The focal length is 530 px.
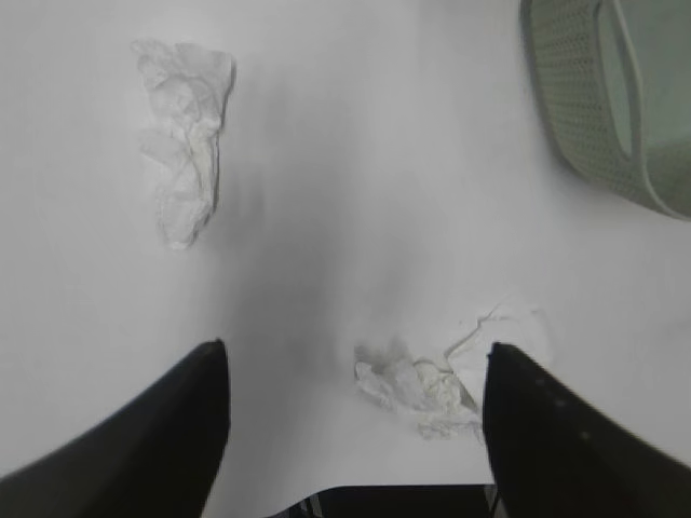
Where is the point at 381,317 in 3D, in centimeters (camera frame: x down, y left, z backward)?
(4.8, -2.3, -33.3)

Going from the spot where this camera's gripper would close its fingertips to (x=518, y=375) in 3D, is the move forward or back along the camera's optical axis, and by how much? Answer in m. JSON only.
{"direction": "back", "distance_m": 0.020}

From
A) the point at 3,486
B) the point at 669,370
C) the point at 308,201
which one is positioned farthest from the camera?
the point at 669,370

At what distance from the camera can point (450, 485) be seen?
14.67 inches

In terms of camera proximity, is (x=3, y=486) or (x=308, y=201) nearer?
(x=3, y=486)

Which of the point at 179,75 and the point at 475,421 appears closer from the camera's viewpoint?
the point at 179,75

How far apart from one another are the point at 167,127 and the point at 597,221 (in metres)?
0.271

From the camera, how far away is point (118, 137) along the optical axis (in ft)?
0.914

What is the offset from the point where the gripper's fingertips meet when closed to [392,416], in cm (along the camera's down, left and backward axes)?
(8.3, -2.9, -23.0)

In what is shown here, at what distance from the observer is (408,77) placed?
0.301 metres

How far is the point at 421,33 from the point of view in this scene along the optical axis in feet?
0.975

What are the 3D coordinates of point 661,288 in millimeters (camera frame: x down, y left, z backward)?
(33, -219, -372)

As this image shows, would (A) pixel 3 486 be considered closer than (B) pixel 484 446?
Yes

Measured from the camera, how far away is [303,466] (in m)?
0.347

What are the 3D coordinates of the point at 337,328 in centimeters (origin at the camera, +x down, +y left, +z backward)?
(5.4, 0.5, -32.8)

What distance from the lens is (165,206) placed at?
280 millimetres

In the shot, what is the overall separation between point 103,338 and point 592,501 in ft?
0.938

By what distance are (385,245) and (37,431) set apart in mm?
228

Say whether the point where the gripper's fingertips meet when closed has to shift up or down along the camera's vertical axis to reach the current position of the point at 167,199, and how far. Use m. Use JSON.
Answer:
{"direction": "up", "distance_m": 0.054}

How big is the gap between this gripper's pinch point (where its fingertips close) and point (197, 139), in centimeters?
19.2

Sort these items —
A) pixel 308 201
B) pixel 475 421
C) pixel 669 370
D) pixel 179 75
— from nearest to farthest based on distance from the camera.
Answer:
1. pixel 179 75
2. pixel 308 201
3. pixel 475 421
4. pixel 669 370

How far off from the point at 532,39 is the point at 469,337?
0.602 feet

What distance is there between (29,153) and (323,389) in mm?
211

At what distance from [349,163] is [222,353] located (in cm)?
20.6

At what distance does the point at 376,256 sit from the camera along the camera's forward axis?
12.69 inches

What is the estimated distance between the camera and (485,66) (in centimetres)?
30.9

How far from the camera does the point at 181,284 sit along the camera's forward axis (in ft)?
0.994
